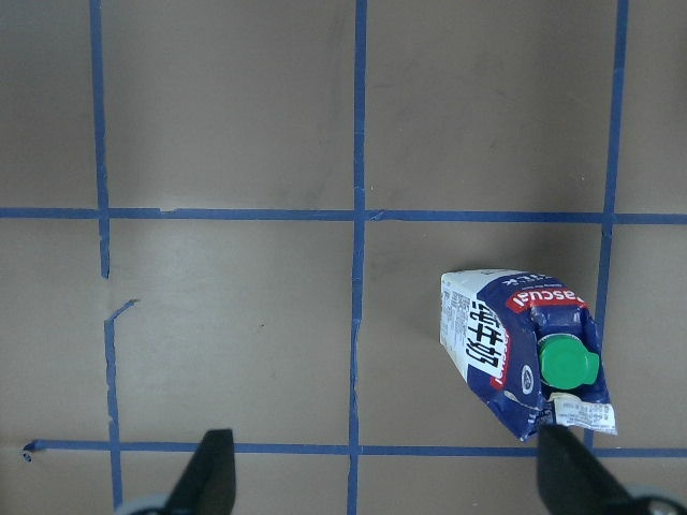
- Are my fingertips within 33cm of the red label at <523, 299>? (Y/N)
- Y
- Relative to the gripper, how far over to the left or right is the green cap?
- 12.2cm right
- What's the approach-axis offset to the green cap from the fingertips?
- 13.7cm
